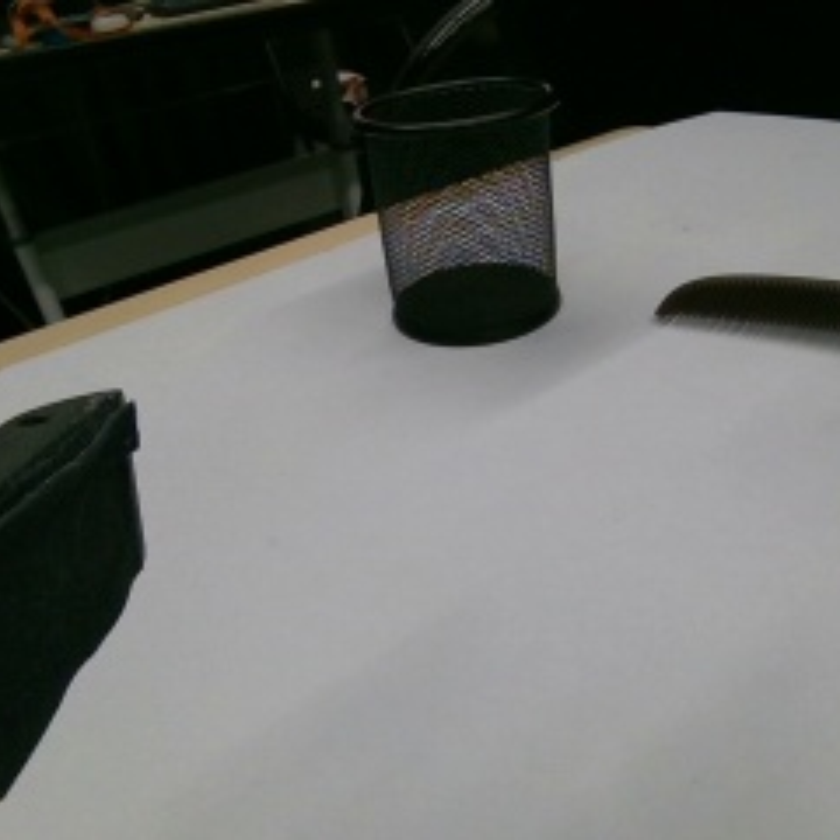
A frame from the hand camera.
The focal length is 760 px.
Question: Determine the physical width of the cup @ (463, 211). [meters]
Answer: 0.073 meters

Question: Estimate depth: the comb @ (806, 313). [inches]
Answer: 12.6 inches

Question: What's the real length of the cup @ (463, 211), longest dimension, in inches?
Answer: 4.7 inches

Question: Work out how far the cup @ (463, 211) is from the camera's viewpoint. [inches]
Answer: 12.5 inches

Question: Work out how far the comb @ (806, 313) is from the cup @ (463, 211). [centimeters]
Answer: 15.1 centimeters

